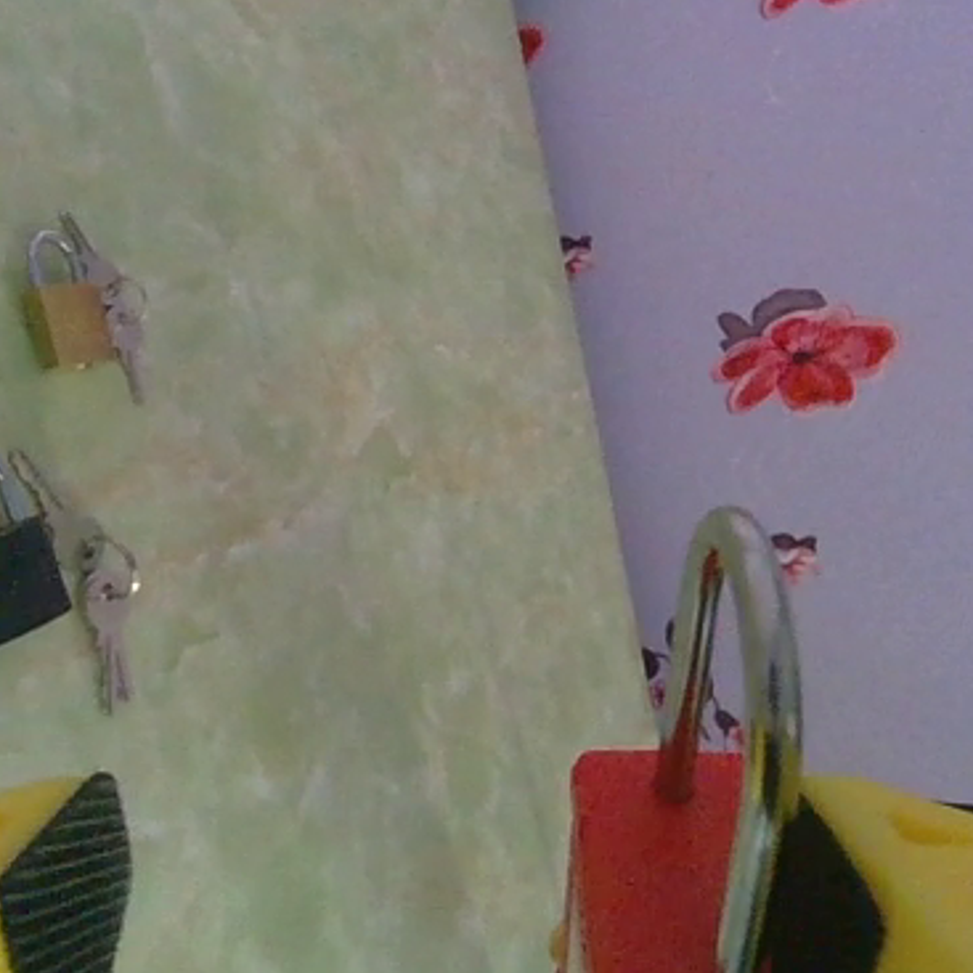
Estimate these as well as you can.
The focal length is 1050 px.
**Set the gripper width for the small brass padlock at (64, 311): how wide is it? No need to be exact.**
roughly 2 cm

